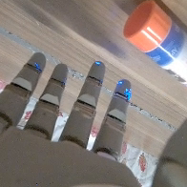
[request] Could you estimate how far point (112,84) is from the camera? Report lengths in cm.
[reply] I'd say 27.9 cm.
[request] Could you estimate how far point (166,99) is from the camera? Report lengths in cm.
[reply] I'd say 26.7 cm.
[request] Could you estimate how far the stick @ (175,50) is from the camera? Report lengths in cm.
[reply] I'd say 13.8 cm.
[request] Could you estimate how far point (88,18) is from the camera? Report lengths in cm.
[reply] I'd say 17.7 cm.
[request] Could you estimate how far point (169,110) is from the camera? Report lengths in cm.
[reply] I'd say 29.6 cm.
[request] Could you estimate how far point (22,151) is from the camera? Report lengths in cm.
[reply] I'd say 6.7 cm.
